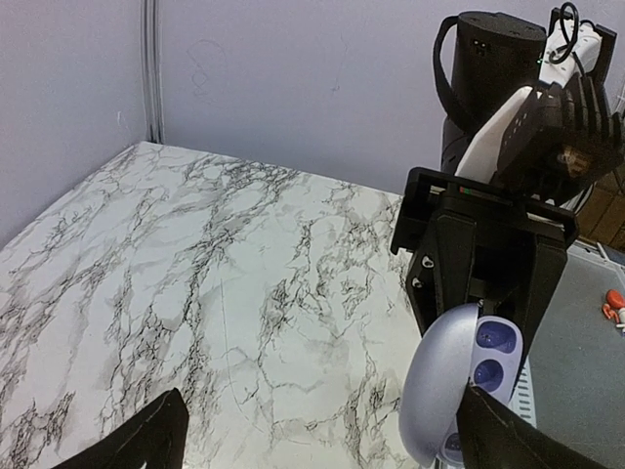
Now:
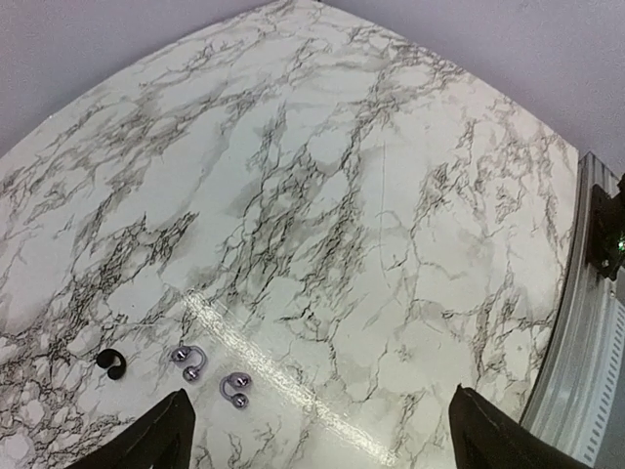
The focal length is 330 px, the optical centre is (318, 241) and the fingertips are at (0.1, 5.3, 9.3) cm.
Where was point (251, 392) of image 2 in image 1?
out of view
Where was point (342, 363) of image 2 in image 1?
out of view
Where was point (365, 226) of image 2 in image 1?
[214, 369]
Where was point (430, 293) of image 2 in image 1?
[288, 412]
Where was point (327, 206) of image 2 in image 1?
[177, 360]
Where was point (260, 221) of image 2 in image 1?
[124, 389]
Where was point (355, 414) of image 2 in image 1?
out of view
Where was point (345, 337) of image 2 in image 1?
out of view
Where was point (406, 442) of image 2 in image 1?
out of view
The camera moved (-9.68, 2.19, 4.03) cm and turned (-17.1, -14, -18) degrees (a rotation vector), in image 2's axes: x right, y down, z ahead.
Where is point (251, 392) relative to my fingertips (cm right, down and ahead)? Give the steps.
Same point in image 1: out of view, so can't triangulate
Estimated depth ≈ 24.1 cm
Right of the camera ≈ -5.4 cm
Down from the camera ≈ 12.0 cm
From the fingertips = (right, down, depth) − fingertips = (-5.4, 12.0, 24.1) − (0.1, 5.3, 9.3) = (-5.5, 6.7, 14.8) cm
Between the fingers? no
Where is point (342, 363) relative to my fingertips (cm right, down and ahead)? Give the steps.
Same point in image 1: out of view, so can't triangulate
Estimated depth ≈ 26.3 cm
Right of the camera ≈ 2.0 cm
Down from the camera ≈ 10.3 cm
From the fingertips = (right, down, depth) − fingertips = (2.0, 10.3, 26.3) − (0.1, 5.3, 9.3) = (1.9, 5.0, 17.0) cm
Between the fingers? no
